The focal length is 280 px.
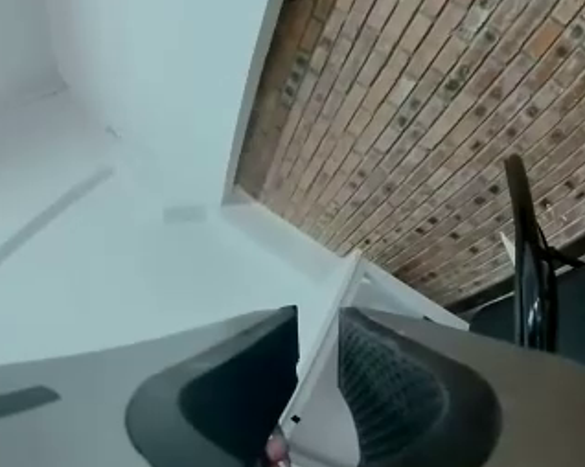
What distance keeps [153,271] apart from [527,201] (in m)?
1.388

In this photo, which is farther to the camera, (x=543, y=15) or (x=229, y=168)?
(x=229, y=168)

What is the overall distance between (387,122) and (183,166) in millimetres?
1034

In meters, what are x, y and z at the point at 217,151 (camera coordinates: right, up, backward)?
(-0.324, 0.340, -1.132)

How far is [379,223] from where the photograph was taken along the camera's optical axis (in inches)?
45.55

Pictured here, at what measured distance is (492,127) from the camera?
0.640 m

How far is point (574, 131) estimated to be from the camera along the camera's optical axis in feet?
1.662

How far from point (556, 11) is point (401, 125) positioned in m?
0.545

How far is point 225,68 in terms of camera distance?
31.62 inches

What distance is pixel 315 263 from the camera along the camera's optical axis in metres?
1.449

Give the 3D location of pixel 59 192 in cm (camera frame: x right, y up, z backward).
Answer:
(-127.1, 16.4, -128.0)

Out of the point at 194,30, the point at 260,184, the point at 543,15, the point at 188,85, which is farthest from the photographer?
the point at 260,184

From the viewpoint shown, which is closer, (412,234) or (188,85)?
(188,85)

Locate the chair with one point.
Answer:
[543,289]

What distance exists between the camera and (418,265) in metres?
1.224

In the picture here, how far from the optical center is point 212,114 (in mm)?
990

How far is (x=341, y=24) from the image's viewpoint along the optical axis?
0.647 metres

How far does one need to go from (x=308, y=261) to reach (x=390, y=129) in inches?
32.41
